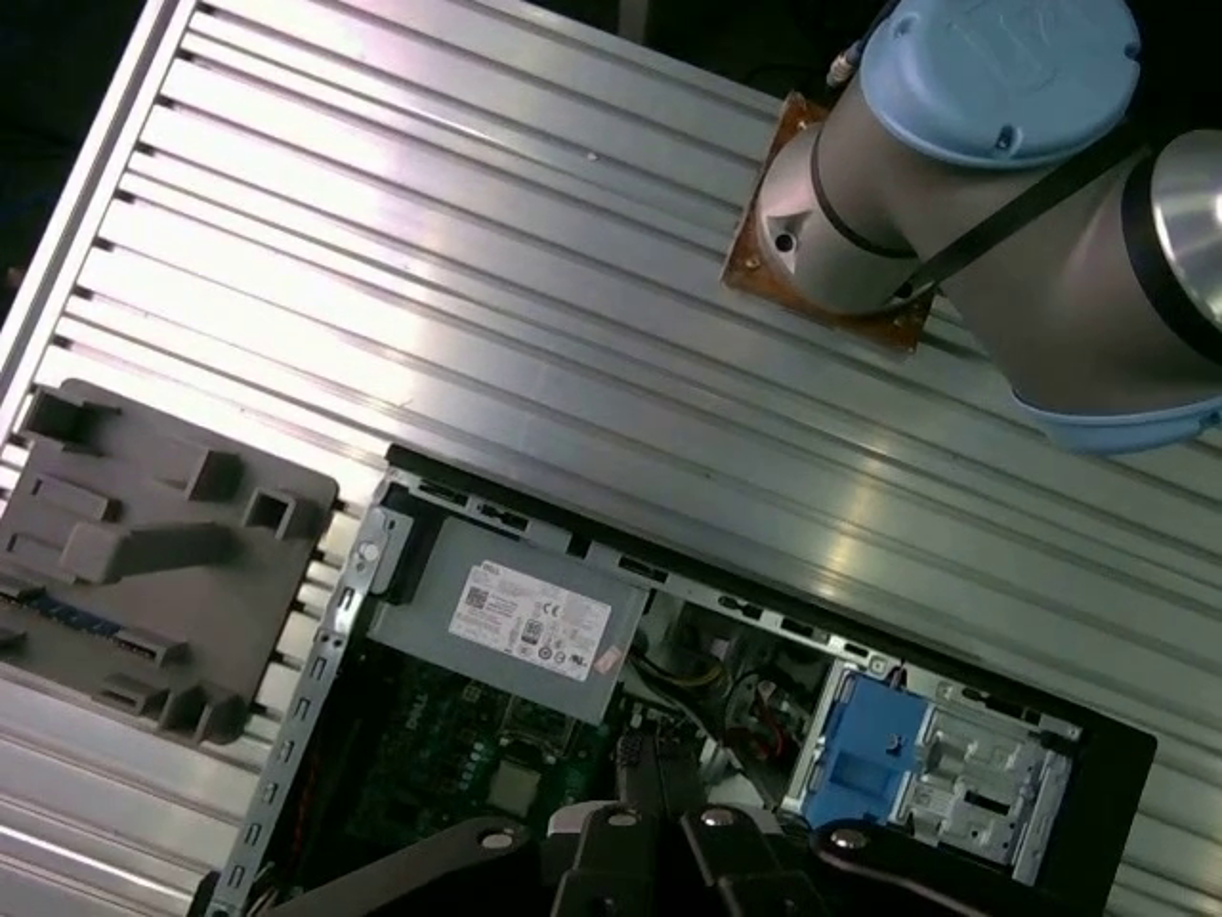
In camera coordinates, the white label at (510, 612) has a depth of 40.6 centimetres.
To fit around the white label at (510, 612), the fingers should spread 4.2 centimetres.
The span of the white label at (510, 612) along its longest direction is 7.8 centimetres.
